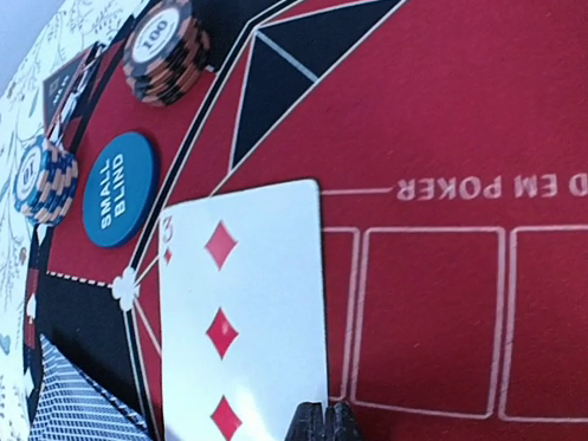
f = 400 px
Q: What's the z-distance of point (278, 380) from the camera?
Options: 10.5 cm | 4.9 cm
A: 10.5 cm
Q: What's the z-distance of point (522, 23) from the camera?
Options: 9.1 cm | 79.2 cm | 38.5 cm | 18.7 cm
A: 9.1 cm
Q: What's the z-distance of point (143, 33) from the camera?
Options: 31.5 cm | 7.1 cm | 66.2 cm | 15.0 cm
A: 15.0 cm
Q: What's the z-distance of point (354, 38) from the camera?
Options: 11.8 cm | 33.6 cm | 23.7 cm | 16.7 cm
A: 11.8 cm
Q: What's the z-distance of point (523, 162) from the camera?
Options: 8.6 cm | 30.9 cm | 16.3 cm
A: 8.6 cm
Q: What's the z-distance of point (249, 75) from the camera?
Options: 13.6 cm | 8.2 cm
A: 13.6 cm
